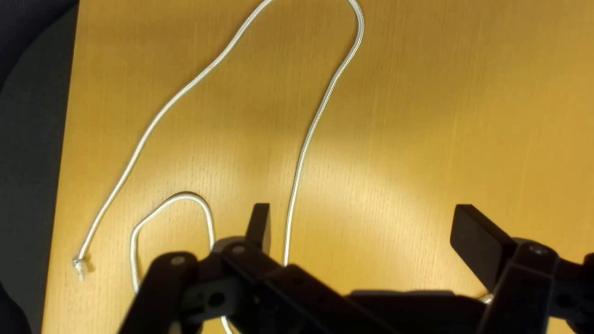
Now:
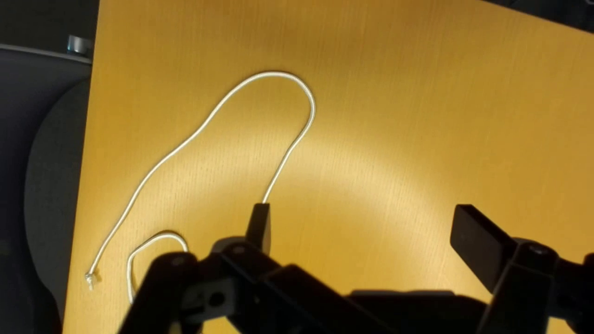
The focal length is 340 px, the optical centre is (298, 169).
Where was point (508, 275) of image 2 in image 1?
on the gripper
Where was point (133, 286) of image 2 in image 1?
[139, 272]
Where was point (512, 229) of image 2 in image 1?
[589, 162]
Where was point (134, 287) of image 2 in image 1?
[140, 274]
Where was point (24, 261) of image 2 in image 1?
out of view
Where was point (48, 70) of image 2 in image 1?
out of view
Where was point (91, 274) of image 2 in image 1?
[81, 260]
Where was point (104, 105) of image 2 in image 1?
[99, 25]
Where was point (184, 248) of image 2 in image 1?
[206, 214]
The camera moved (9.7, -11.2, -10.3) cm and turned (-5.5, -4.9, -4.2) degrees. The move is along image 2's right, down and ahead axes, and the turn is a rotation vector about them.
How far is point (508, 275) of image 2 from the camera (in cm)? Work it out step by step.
Match in image 1: it moves with the camera, so can't triangulate
Depth ≈ 9.4 cm
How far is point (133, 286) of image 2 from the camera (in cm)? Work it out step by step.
Match in image 1: (139, 272)
Lens distortion: small
Corrected for the turn = (139, 272) rotated by (5.5, 4.9, 4.2) degrees = (171, 224)
Disparity in y = 224 − 286 = -62 px
Pixels from centre = 224 − 169 = 55 px
Depth = (focal length × move down − pixels from centre × move ahead) ÷ disparity = (340 × (-11.2) − 55 × (-10.3)) ÷ (-62) = (-3808 − (-566.5)) ÷ (-62) = -3241.5 ÷ (-62) = 52.3 cm
